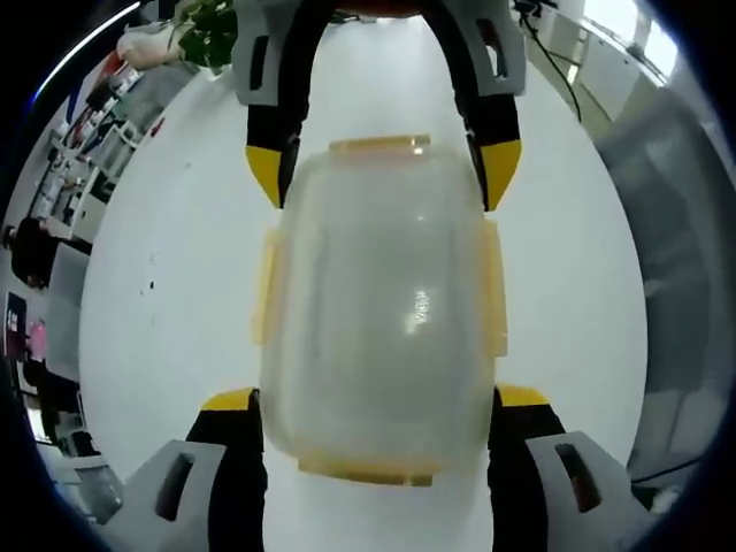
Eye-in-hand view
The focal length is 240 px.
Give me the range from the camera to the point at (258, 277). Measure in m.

around 0.205 m

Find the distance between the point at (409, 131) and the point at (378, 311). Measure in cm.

around 19.9 cm

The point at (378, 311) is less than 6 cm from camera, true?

nope

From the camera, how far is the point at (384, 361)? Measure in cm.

around 12.6 cm

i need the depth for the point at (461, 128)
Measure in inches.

around 8.5 in

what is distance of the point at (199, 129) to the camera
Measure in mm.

around 332 mm

